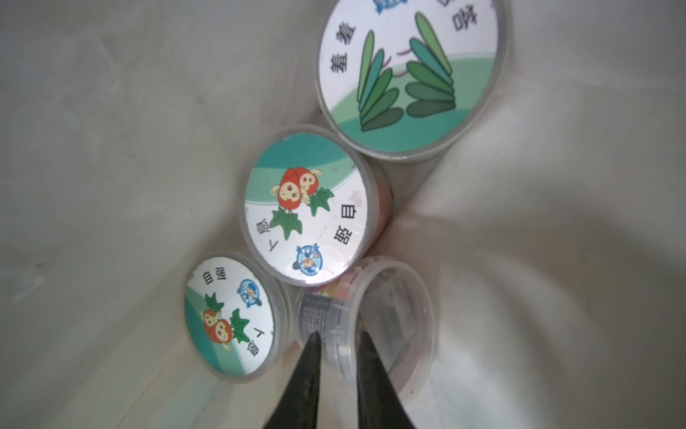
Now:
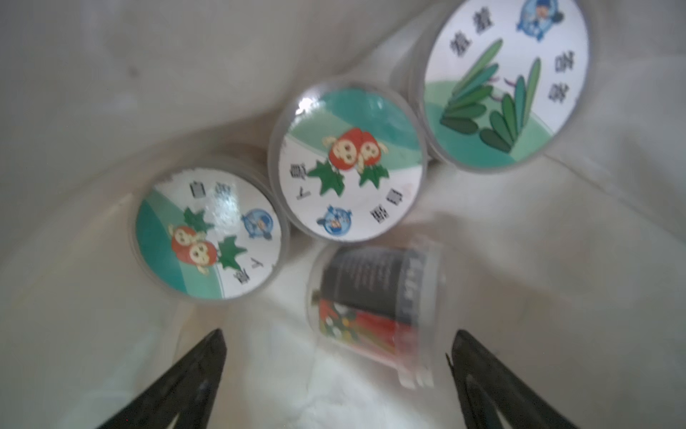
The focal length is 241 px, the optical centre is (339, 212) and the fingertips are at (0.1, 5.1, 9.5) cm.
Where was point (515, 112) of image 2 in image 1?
[430, 68]
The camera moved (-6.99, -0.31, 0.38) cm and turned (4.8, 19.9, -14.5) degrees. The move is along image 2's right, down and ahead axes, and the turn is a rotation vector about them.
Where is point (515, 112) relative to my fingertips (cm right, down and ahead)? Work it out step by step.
In image 1: (430, 68)
Lens distortion: small
Without the rotation = (430, 68) rotated by (-4.8, -19.9, 14.5) degrees = (368, 118)
Parallax in x = 368 - 515 = -147 px
Pixels from centre = 368 - 339 = 29 px
Depth = (focal length × move right - pixels from centre × move ahead) / parallax = (241 × (-6.99) - 29 × 0.38) / (-147) = (-1684.59 - 11.02) / (-147) = -1695.61 / (-147) = 11.5 cm
Right of the camera ≈ 8.4 cm
Down from the camera ≈ -4.5 cm
From the fingertips = (right, down, depth) - fingertips = (8.4, -4.5, 11.5) - (0.1, 5.1, 9.5) = (8.3, -9.6, 2.0) cm
Would the fingertips close on that exact spot? no
